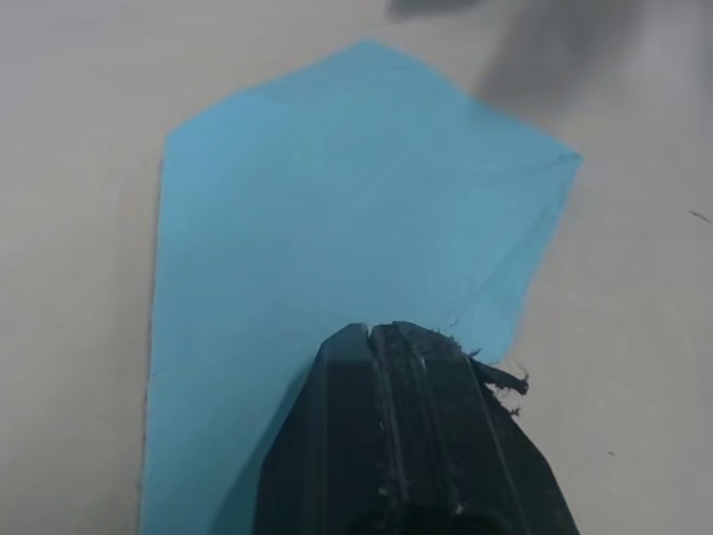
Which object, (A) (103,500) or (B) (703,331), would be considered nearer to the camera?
(A) (103,500)

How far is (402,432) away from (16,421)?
66mm

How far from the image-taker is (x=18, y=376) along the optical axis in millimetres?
91

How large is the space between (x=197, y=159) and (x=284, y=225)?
0.97 inches

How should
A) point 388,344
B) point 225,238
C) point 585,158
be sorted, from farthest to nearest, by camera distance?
point 585,158, point 225,238, point 388,344

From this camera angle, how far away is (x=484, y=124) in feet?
0.463

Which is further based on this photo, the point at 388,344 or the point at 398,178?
the point at 398,178

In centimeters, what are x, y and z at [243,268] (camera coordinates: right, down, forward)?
(-2.1, 0.0, 10.2)

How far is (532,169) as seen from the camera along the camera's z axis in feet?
0.443

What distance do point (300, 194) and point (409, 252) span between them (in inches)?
1.01

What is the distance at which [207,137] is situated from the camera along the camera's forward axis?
12.1cm

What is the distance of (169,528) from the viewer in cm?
7.5

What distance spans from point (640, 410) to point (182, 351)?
86 mm

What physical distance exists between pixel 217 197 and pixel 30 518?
0.210ft

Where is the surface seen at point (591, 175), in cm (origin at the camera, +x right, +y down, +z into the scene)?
(6.0, -2.3, 14.3)

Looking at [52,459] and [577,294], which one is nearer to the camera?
[52,459]

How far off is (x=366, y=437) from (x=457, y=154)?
0.284ft

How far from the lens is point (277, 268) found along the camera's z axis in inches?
4.09

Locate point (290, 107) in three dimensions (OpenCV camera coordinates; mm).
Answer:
(-16, -37, 131)

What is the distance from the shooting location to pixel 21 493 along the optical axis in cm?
8.0

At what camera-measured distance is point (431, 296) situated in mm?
107

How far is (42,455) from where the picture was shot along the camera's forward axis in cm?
8.3

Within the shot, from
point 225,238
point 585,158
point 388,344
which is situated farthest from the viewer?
point 585,158
